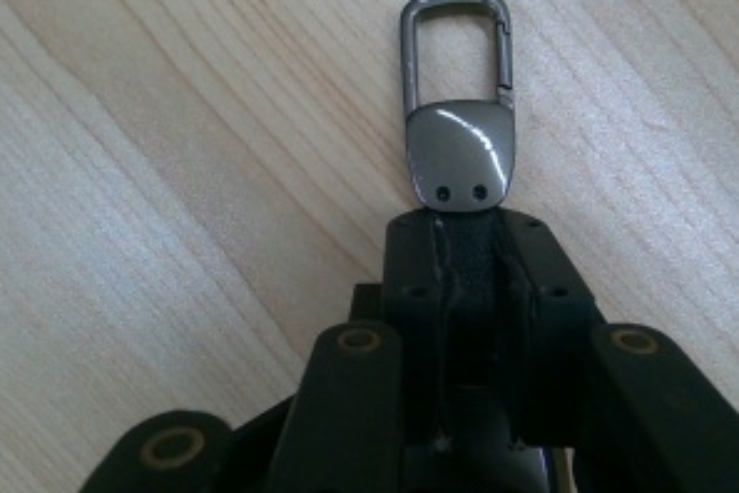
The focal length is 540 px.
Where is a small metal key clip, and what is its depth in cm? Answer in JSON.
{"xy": [459, 130], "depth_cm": 8.5}
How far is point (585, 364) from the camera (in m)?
0.071
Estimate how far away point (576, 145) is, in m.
0.109
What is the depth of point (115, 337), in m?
0.114
